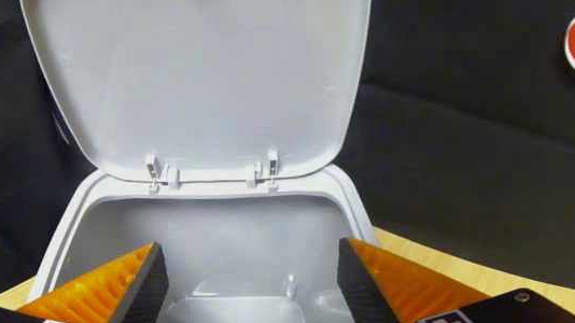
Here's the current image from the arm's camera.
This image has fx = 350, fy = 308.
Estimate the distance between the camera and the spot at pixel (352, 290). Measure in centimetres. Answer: 14.5 centimetres
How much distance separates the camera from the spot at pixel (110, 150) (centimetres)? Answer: 24.4 centimetres
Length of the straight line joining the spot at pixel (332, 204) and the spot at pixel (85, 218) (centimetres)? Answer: 19.6 centimetres
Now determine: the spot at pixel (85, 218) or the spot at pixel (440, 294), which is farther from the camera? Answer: the spot at pixel (85, 218)
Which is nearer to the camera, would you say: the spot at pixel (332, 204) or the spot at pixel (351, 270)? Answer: the spot at pixel (351, 270)
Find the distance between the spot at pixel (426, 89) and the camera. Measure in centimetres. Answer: 32.8 centimetres
